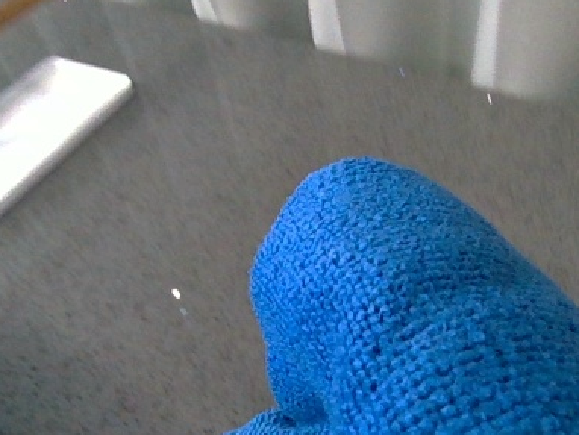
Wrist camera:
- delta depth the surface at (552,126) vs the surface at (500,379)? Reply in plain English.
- 39.8 cm farther.
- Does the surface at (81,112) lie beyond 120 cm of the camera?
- nope
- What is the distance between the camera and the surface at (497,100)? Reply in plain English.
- Estimated at 49.1 cm.
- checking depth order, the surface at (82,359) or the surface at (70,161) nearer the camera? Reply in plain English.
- The surface at (82,359), I think.
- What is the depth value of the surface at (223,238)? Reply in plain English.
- 43.6 cm or so.
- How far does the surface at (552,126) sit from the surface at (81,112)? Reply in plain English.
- Best guess: 40.2 cm.
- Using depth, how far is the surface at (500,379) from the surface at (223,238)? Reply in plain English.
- The distance is about 38.0 cm.
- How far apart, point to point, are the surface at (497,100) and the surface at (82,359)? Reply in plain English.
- I'd say 36.9 cm.
